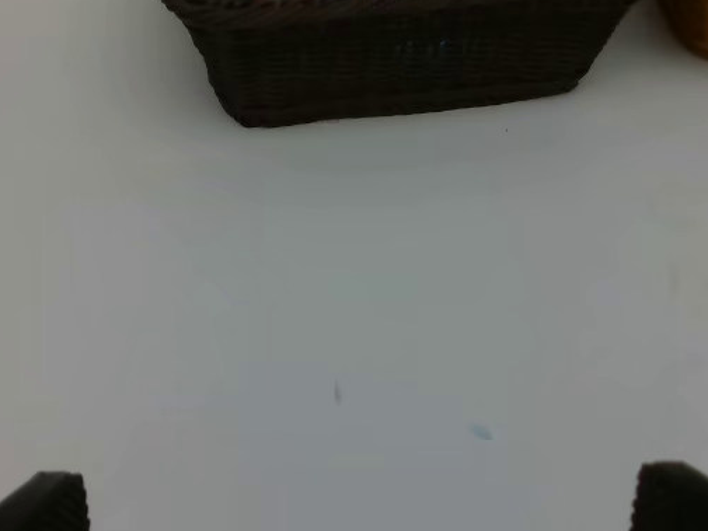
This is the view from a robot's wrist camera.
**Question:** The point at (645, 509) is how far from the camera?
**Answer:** 0.116 meters

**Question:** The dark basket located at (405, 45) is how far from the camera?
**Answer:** 0.469 meters

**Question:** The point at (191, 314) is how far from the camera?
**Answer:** 0.441 meters

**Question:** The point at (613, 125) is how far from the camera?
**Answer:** 0.558 meters

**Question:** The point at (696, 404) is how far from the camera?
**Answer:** 0.427 meters

